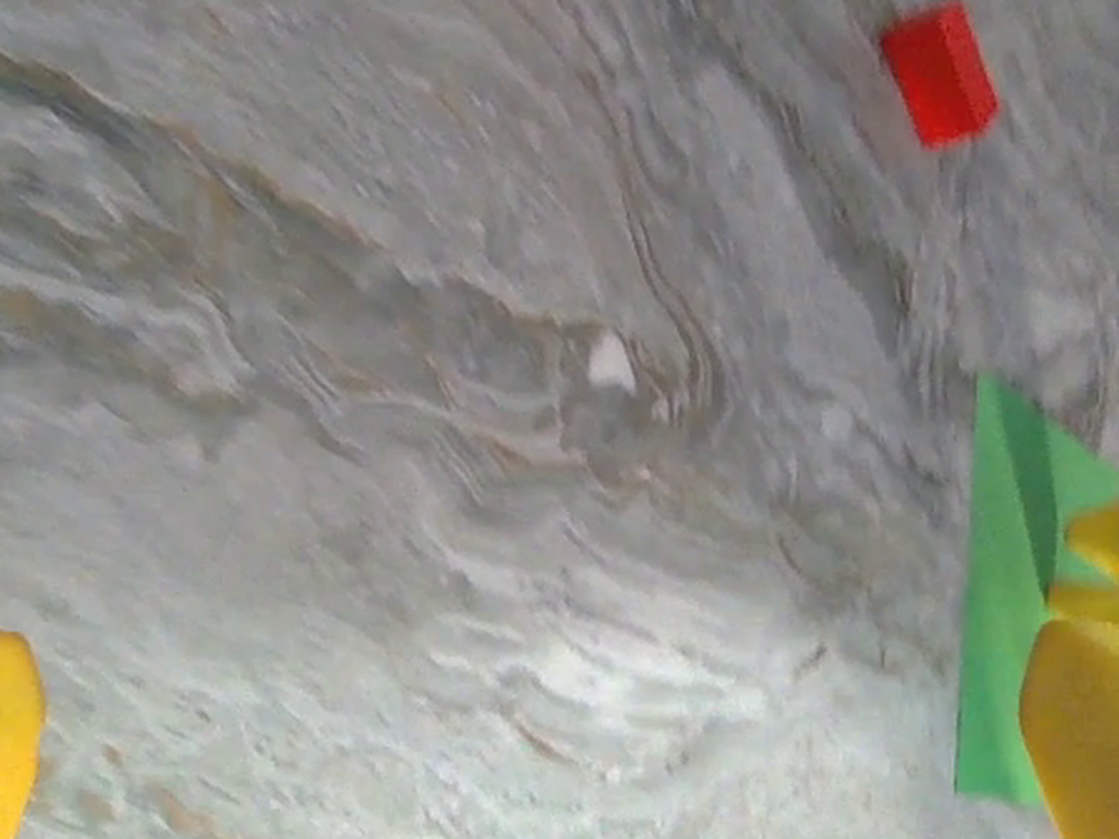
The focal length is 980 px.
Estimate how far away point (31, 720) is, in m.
0.093
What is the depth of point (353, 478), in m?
0.242
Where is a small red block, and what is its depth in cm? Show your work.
Position in the image: (930, 48)
Edges: (917, 12), (963, 139)
Apparent size = sqrt((963 - 917)**2 + (139 - 12)**2) = 135 px
Real size ~ 6.3 cm
Distance from the camera = focal length * real size / apparent size = 980 * 6.3 / 135 = 45.7 cm
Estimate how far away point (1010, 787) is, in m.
0.461
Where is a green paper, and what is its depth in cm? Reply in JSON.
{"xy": [1035, 475], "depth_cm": 51.9}
